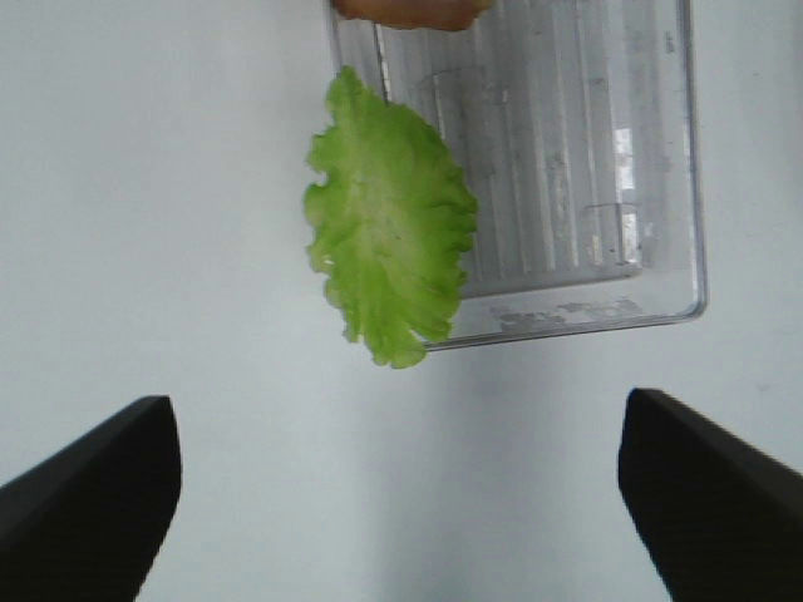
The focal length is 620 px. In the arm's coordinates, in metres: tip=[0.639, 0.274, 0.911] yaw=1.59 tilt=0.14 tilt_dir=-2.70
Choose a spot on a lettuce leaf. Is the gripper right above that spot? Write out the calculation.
Lettuce leaf: pixel (392, 238)
Going straight down, the gripper lands at: (412, 264)
Offset right in the picture ≈ -0.009 m
Offset up in the picture ≈ 0.012 m
Picture right, in the arm's axes = (cos(yaw), sin(yaw)) = (cos(1.59), sin(1.59)) = (-0.019, 1.000)
Picture up, in the arm's axes = (-sin(yaw), cos(yaw)) = (-1.000, -0.019)
Move = offset right × picture right + offset up × picture up = -0.009 × (-0.019, 1.000) + 0.012 × (-1.000, -0.019) = (-0.012, -0.009) m
Target = tip + move = (0.639, 0.274) + (-0.012, -0.009) = (0.627, 0.265) m
Length of the move = √((-0.012)² + (-0.009)²) = 0.015 m
Lined up (within 0.02 m)? 0.015 < 0.02, so yes
